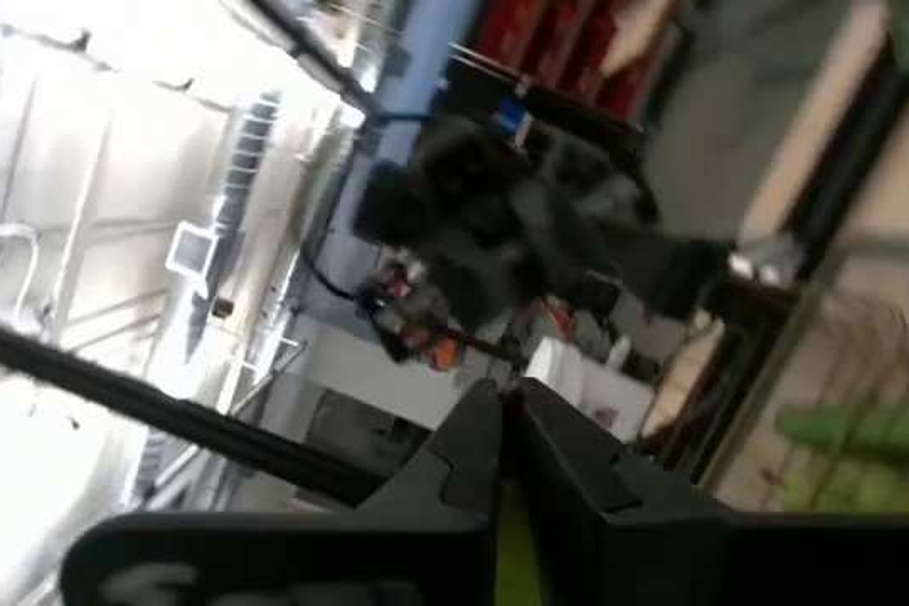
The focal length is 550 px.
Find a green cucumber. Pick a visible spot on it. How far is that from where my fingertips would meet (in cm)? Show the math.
Where the fingertips would meet: pixel (502, 398), depth ≈ 10.9 cm
Green cucumber: pixel (903, 436), depth ≈ 36.0 cm
Forward = object depth - fingertip depth = 36.0 - 10.9 = 25.1 cm
Right of the fingertips ≈ 29.3 cm
Down from the fingertips ≈ 6.9 cm
Distance = √(forward² + right² + down²) = √(25.1² + 29.3² + 6.9²) = 39.2 cm
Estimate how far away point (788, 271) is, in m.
0.559
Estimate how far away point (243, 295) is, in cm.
450.2
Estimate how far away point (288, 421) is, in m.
5.111
